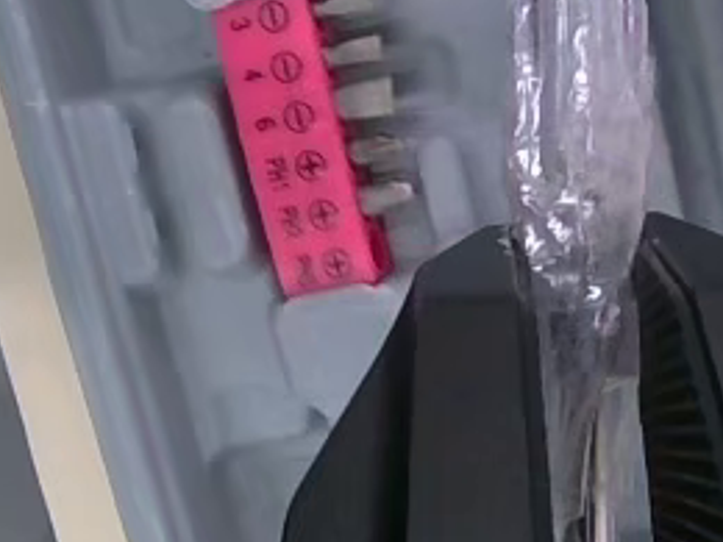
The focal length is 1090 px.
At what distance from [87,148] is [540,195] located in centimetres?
11.0

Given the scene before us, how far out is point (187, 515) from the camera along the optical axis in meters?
0.196

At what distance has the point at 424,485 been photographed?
0.065 metres

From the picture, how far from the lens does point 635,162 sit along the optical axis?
0.093 m

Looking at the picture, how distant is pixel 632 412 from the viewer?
95 millimetres

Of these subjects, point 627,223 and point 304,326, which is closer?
point 627,223

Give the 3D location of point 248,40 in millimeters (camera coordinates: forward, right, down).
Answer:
(167, -17, -35)

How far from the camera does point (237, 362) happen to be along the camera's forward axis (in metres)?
0.190

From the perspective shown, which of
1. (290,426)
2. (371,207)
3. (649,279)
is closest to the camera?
(649,279)

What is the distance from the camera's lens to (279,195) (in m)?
0.173

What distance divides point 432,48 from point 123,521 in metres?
0.096

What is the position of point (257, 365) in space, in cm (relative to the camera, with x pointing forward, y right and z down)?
(18.9, -1.7, 1.5)

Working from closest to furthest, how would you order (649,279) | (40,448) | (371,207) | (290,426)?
(649,279)
(371,207)
(290,426)
(40,448)

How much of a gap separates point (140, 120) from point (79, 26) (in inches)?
0.74

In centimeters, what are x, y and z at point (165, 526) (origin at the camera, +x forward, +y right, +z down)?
(19.5, -3.3, 4.3)

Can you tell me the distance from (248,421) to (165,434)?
0.046ft

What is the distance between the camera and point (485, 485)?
0.064 m

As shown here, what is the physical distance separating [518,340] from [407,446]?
0.011m

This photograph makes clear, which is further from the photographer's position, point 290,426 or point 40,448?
point 40,448

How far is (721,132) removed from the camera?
15.4 cm

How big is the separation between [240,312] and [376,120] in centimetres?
4.1

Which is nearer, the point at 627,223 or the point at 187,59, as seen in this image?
the point at 627,223

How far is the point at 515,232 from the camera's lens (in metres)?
0.093
